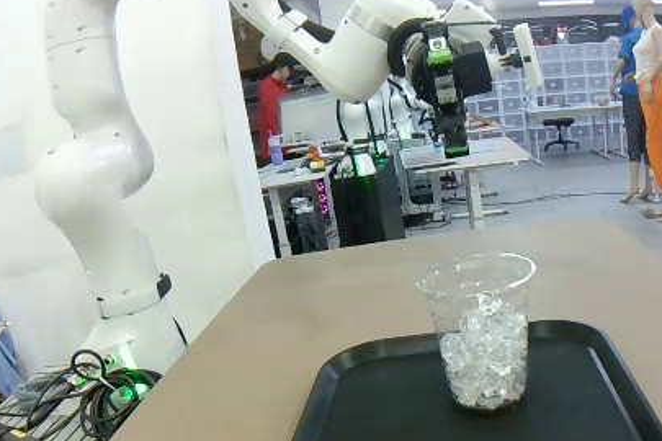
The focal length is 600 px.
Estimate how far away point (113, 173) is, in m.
0.74
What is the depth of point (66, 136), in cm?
179.9
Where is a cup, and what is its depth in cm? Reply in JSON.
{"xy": [476, 293], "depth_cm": 40.4}
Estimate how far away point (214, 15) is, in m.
1.70
